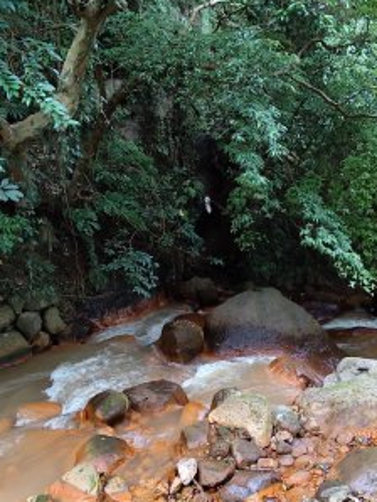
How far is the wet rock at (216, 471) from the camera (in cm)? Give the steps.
Opposite edges: (197, 471), (234, 471)
True span: about 26.2 cm
Apparent span = 234 - 197 = 37 px
Focal length: about 480 px
Distance from the camera = focal length * true span / apparent span = 480 * 26.2 / 37 = 339.9 cm
